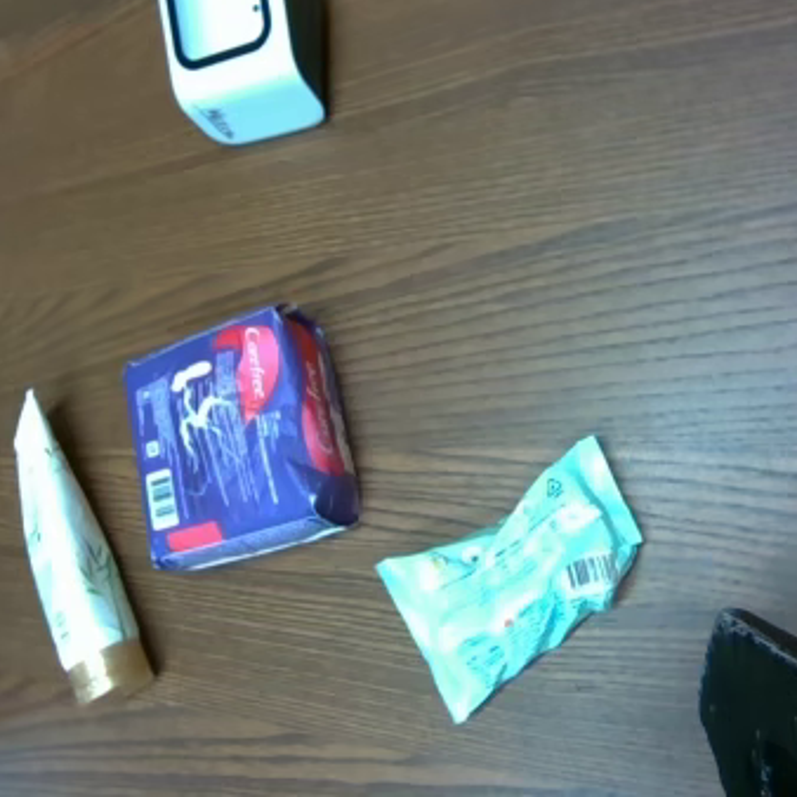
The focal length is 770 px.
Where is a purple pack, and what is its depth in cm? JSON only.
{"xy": [236, 420], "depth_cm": 42.3}
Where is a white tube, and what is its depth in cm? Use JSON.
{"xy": [95, 635], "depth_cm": 47.0}
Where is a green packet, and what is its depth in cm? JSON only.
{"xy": [493, 595], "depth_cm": 37.6}
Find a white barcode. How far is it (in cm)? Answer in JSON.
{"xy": [159, 479], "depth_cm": 44.9}
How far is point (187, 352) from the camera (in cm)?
45.3
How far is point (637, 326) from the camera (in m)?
0.389
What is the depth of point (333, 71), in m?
0.507
